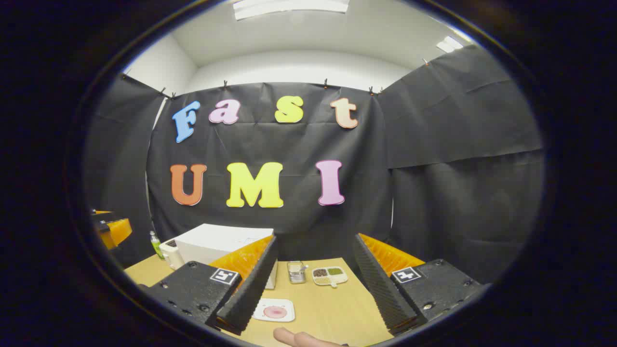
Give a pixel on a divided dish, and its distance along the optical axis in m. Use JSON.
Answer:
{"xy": [329, 275], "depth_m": 0.595}

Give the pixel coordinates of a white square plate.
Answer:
(274, 310)

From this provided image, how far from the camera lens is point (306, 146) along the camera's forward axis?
0.95m

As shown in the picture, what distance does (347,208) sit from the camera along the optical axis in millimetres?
942

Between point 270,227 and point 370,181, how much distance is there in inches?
28.44

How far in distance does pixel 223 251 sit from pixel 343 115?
1.14m

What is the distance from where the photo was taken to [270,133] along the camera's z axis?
0.93 meters

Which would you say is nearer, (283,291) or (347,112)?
(283,291)

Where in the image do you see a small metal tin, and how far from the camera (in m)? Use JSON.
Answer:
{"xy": [296, 272], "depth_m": 0.577}

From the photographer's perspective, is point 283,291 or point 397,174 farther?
point 397,174

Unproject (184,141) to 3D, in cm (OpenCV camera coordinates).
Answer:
(-86.5, -27.2, 77.2)

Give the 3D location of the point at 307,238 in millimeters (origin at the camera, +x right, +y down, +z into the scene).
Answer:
(-16, 430, 884)

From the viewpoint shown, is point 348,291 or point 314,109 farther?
point 314,109

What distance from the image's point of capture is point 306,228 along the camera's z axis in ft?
2.92

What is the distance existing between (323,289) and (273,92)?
138.7 cm

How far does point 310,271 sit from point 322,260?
5.54 inches

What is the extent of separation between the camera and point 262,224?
85.3 centimetres

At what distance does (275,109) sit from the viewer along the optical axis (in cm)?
94.8

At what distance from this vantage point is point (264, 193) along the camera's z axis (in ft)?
2.90

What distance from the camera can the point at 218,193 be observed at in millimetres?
824
